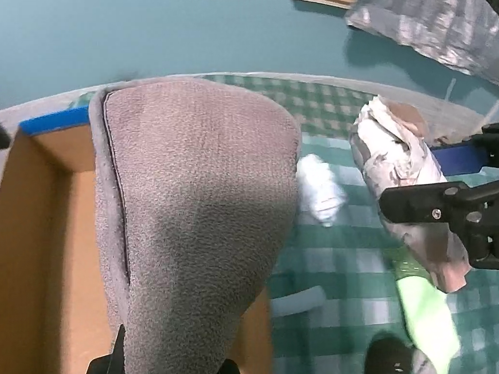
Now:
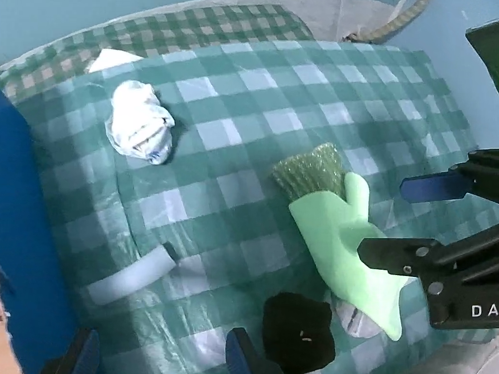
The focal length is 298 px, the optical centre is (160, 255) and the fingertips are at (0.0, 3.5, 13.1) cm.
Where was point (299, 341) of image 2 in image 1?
[392, 372]
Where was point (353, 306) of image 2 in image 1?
[424, 356]
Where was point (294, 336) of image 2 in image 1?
[390, 367]
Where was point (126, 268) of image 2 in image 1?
[292, 295]
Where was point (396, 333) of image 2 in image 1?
out of view
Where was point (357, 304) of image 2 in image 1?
[427, 354]
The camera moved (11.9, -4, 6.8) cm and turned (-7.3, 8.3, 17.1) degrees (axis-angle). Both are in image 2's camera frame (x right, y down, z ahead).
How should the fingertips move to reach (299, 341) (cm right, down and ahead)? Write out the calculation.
Match in image 1: (392, 372)
Lens distortion: too large to triangulate
Estimated depth: about 17.3 cm
Right of the camera: about 9.0 cm
Down from the camera: about 5.6 cm
Offset = (right, down, depth) - fingertips = (9.0, 5.6, 17.3) - (0.0, 3.5, 13.1) = (9.0, 2.1, 4.2) cm
Between the fingers? no
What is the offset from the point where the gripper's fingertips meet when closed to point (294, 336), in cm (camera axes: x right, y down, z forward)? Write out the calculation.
Match in image 1: (390, 367)
Lens distortion: too large to triangulate
Estimated depth: about 17.5 cm
Right of the camera: about 8.7 cm
Down from the camera: about 5.3 cm
Offset = (right, down, depth) - fingertips = (8.7, 5.3, 17.5) - (0.0, 3.5, 13.1) = (8.7, 1.8, 4.4) cm
Between the fingers? no
